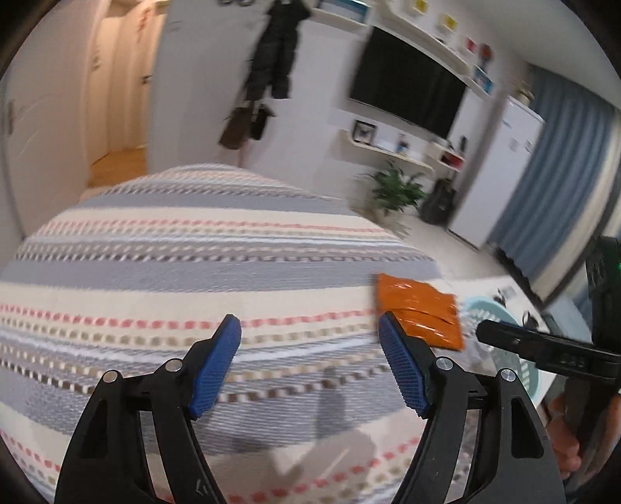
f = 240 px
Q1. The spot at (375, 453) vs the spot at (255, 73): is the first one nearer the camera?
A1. yep

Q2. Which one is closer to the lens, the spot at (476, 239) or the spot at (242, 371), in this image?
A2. the spot at (242, 371)

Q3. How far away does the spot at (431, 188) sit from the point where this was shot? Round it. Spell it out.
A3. two hundred eighteen centimetres

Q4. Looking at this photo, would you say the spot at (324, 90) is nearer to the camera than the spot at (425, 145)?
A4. yep

